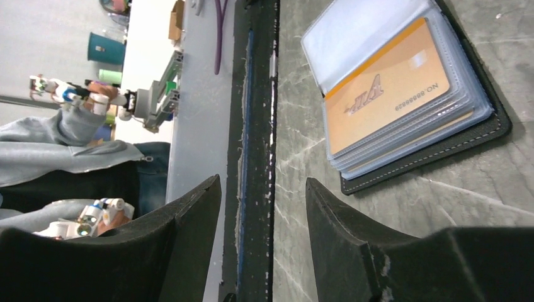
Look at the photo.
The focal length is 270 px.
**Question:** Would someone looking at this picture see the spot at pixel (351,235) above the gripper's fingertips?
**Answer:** No

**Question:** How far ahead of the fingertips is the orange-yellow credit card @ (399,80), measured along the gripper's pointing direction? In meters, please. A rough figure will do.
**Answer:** 0.05 m

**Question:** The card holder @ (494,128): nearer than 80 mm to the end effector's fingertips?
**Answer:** No

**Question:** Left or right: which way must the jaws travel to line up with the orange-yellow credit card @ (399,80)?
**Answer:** Right

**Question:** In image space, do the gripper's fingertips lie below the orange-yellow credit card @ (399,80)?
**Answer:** Yes

